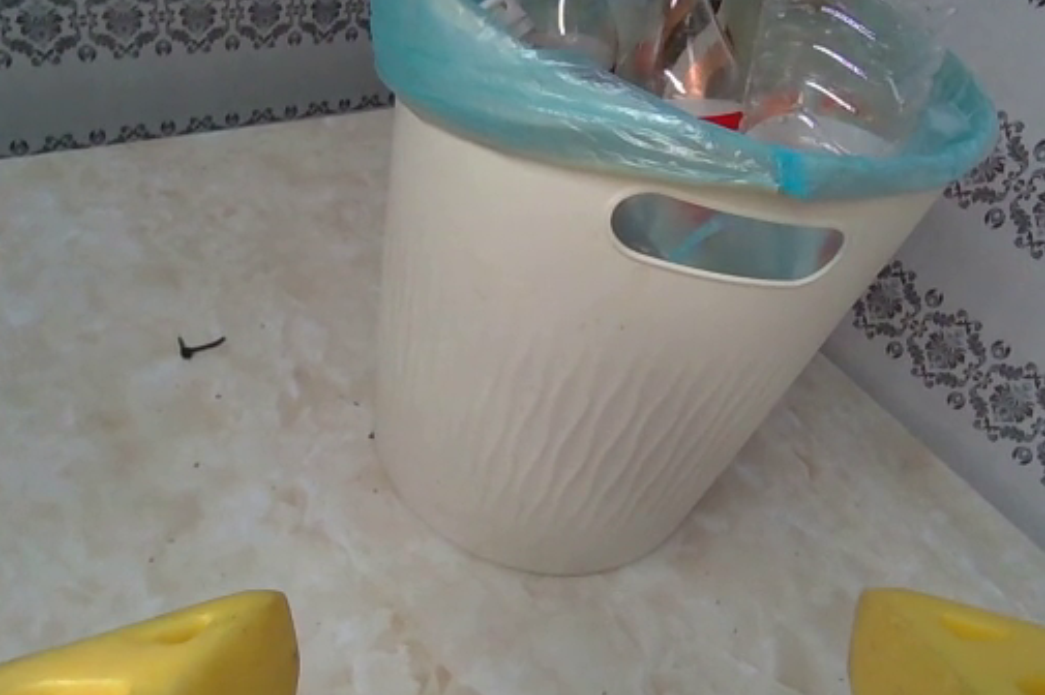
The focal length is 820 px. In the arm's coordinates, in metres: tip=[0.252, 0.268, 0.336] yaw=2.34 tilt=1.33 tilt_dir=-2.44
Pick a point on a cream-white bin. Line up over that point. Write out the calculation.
Cream-white bin: at (572, 385)
Going straight down, the gripper lands: below the image
Offset right in the image: about 0.042 m
Offset up in the image: about 0.202 m
Image right, in the arm's axes = (cos(yaw), sin(yaw)) = (cos(2.34), sin(2.34)) = (-0.696, 0.718)
Image up, in the arm's axes = (-sin(yaw), cos(yaw)) = (-0.718, -0.696)
Move = offset right * image right + offset up * image up = 0.042 * (-0.696, 0.718) + 0.202 * (-0.718, -0.696) = (-0.174, -0.110) m
New position = tip + move = (0.252, 0.268) + (-0.174, -0.110) = (0.078, 0.158) m
Distance to move = sqrt((-0.174)^2 + (-0.110)^2) = 0.206 m
Already lined up (within 0.02 m)? 0.206 >= 0.02, so no
